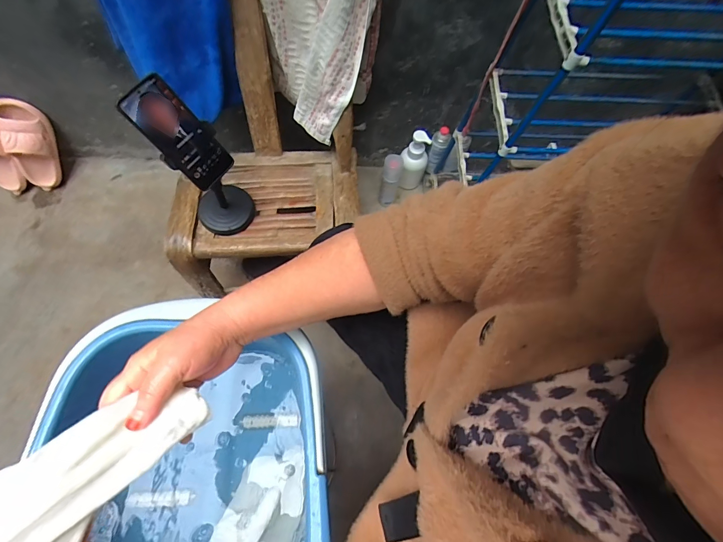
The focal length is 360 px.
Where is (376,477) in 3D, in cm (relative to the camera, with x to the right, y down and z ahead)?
(3.2, 44.8, 77.8)

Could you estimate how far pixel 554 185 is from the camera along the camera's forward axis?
0.24 meters

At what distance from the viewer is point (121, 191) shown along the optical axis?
110.1 cm

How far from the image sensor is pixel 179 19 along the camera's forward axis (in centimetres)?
58.2

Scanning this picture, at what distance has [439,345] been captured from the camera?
41.3 centimetres

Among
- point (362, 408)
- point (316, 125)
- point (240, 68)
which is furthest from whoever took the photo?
point (362, 408)

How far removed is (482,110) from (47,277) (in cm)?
126.1

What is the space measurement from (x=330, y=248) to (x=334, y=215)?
0.40 metres

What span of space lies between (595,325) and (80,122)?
126.4cm

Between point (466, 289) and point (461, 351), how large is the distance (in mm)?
72

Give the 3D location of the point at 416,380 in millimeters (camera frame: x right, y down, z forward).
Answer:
(66, 131, 429)

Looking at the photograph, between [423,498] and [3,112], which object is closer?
[423,498]

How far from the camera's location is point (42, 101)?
0.92 m

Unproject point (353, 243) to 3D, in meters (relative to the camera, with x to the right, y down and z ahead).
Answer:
(-0.008, -0.027, 0.359)

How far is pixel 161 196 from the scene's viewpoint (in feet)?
3.86

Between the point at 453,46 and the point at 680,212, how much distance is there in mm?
851

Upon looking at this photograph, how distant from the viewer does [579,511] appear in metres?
0.18

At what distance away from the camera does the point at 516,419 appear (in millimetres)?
227

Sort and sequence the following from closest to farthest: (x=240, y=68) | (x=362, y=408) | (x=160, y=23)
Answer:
(x=160, y=23) → (x=240, y=68) → (x=362, y=408)

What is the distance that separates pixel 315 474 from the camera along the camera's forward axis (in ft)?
1.23

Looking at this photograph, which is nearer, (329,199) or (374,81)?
(329,199)

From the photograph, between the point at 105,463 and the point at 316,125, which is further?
the point at 316,125

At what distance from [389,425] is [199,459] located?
45.0cm
